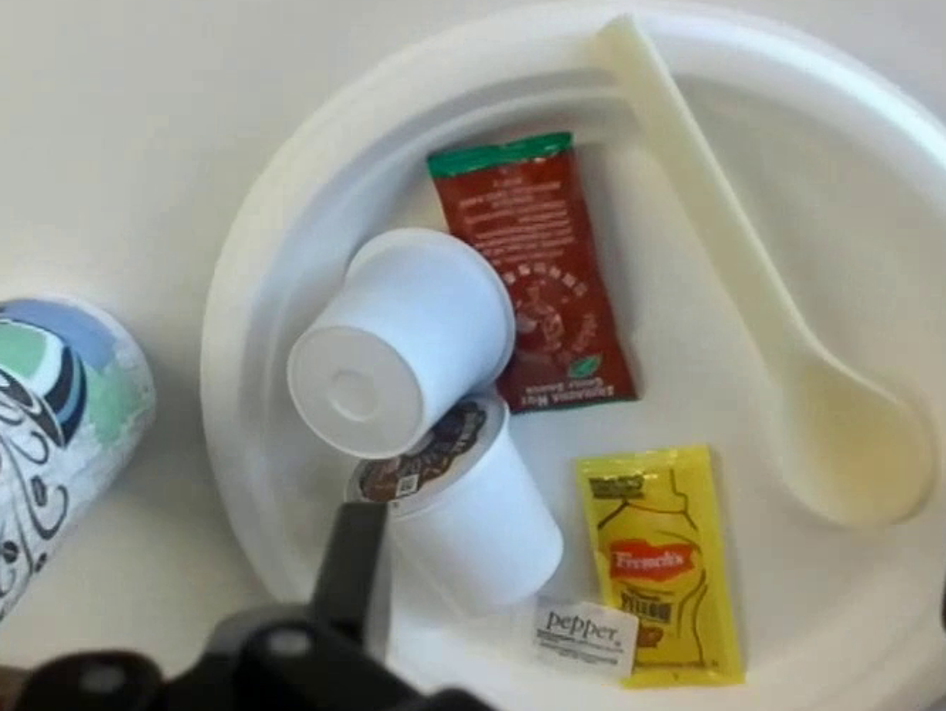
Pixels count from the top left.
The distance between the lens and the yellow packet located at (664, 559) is 0.305 metres.
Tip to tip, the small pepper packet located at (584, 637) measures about 0.032 metres.
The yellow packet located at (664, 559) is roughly 0.038 metres across.
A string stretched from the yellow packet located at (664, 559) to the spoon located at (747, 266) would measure 0.093 metres.
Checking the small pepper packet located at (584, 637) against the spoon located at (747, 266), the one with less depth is the spoon.
